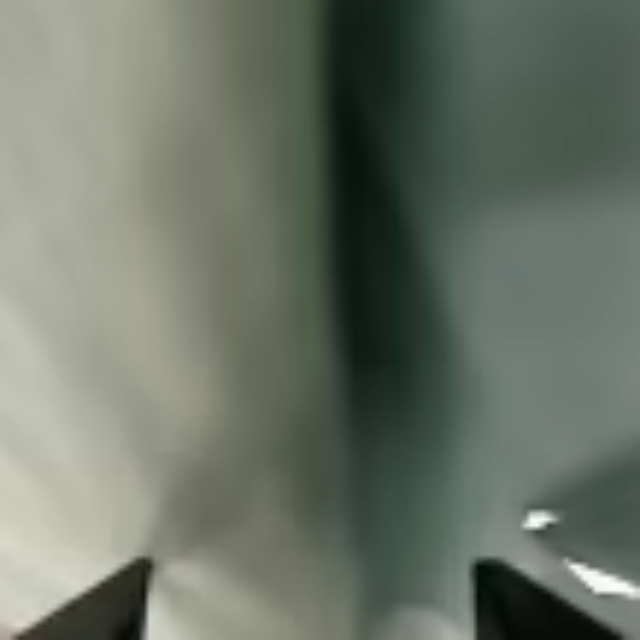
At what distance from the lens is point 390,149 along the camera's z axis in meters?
0.161

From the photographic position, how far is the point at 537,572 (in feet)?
0.592

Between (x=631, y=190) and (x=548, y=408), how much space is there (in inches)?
1.38

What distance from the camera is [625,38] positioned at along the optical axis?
12.8 centimetres

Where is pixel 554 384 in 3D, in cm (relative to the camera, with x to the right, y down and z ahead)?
(2.8, 0.8, 15.9)

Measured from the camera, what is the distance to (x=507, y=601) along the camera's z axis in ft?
0.580

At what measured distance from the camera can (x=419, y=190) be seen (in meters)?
0.161

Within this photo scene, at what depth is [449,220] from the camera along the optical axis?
15.9 cm

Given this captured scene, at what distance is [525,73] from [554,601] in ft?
0.243

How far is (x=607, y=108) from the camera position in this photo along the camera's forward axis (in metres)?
0.133

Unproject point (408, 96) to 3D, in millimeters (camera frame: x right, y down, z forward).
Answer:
(10, -26, 154)

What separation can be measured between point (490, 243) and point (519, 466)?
0.107 feet

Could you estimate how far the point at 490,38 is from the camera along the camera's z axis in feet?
0.462

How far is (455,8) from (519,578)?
83mm

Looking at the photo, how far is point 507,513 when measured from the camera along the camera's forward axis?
0.586 feet

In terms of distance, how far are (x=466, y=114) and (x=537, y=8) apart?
0.058 feet

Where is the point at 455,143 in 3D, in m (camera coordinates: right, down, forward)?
(0.015, -0.020, 0.152)
